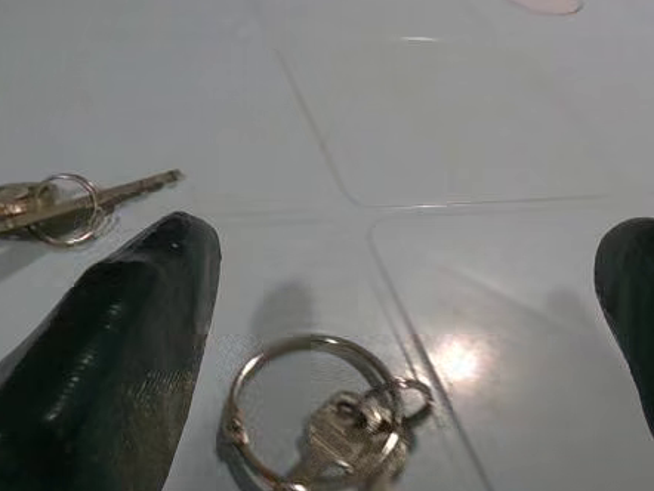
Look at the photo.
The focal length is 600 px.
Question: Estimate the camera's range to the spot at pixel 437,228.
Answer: 19.2cm

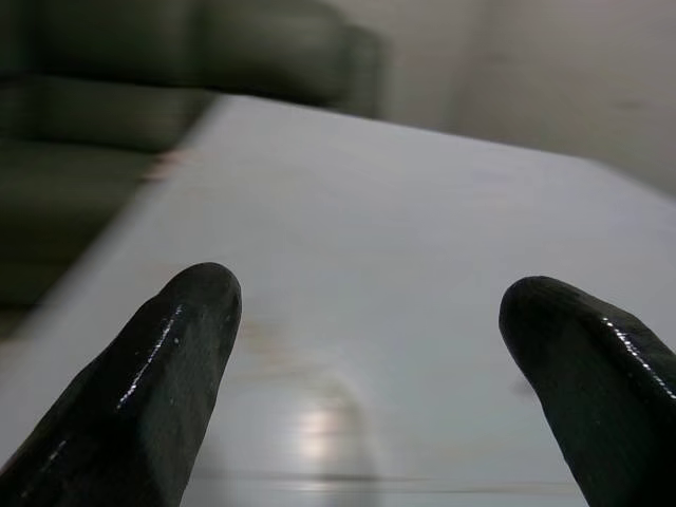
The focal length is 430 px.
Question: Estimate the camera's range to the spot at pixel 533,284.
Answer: 9.3cm

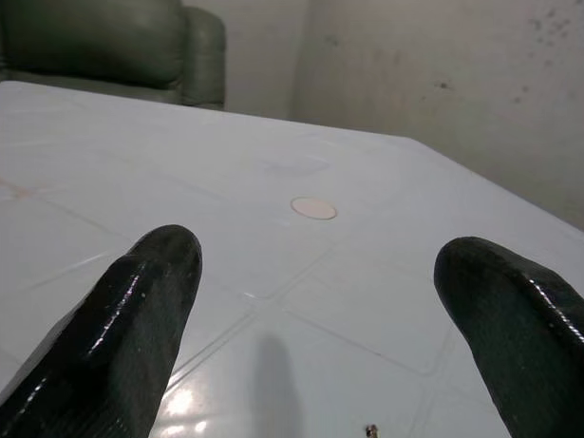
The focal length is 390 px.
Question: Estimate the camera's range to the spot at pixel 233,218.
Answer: 34.9cm

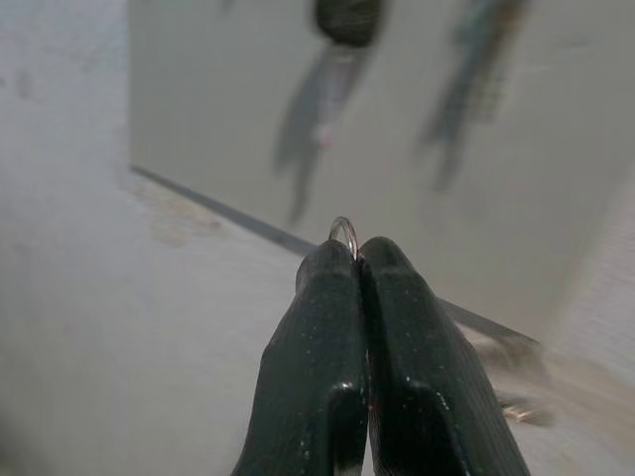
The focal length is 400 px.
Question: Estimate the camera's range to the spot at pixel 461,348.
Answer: 6.4cm

